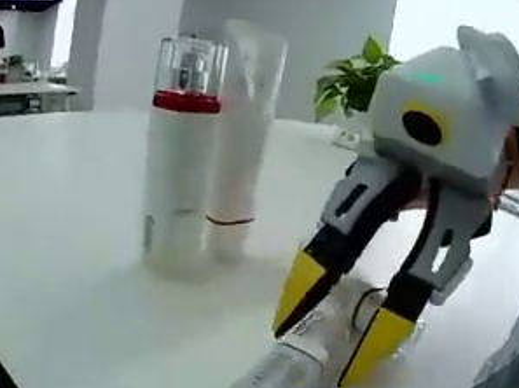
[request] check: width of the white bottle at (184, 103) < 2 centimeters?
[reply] No.
